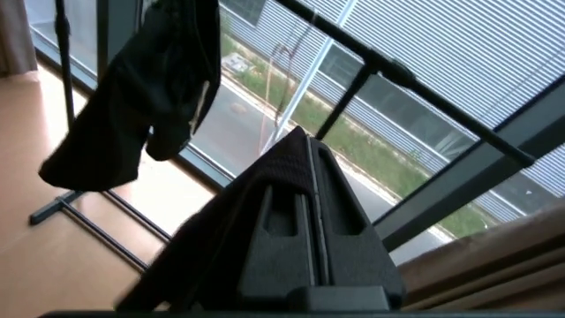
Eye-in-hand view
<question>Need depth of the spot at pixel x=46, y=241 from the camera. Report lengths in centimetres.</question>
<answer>109 cm.</answer>
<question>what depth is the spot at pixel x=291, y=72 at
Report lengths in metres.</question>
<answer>0.97 m.</answer>
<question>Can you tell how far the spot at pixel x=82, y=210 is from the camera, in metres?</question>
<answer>1.20 m.</answer>
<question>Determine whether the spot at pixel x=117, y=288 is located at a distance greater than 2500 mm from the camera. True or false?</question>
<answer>False.</answer>
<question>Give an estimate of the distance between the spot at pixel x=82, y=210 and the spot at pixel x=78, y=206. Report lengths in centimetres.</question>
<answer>3 cm.</answer>
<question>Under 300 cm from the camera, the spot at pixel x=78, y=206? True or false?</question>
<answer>True.</answer>
